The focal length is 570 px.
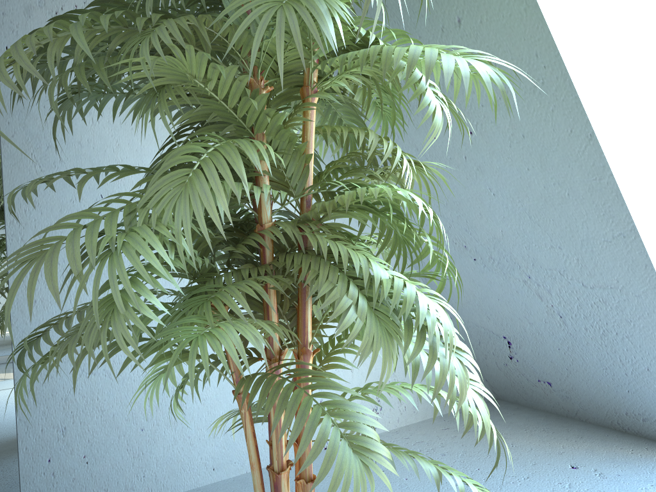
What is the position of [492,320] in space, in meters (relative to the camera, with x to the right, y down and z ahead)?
(0.74, 0.34, 2.56)

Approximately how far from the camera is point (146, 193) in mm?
809

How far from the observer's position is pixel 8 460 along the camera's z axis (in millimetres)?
1778

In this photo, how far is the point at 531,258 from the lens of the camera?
2.12m

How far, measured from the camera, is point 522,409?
9.30 feet

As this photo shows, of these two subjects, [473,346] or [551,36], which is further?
[473,346]

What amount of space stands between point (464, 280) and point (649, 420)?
912mm

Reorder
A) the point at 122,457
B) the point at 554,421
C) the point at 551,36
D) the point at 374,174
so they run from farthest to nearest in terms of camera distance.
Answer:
the point at 554,421 > the point at 122,457 > the point at 551,36 > the point at 374,174

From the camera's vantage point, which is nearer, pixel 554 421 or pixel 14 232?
pixel 14 232

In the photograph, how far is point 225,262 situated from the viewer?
3.74 ft

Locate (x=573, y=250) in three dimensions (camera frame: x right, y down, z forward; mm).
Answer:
(843, 16, 1950)

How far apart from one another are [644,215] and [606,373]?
82 centimetres

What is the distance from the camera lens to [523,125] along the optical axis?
68.6 inches

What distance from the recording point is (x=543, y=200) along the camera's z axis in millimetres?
1890

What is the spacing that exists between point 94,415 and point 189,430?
35cm

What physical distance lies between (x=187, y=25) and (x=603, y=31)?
4.34 feet

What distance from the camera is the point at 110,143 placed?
6.38 ft

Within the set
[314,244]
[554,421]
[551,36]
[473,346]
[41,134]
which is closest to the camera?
[314,244]

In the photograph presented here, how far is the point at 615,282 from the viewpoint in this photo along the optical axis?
192cm

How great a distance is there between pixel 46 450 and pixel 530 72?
1882 mm

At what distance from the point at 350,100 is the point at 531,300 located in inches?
55.8

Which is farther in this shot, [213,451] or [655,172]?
[213,451]

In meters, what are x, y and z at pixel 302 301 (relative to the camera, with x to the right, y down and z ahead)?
(-0.05, 0.10, 1.07)
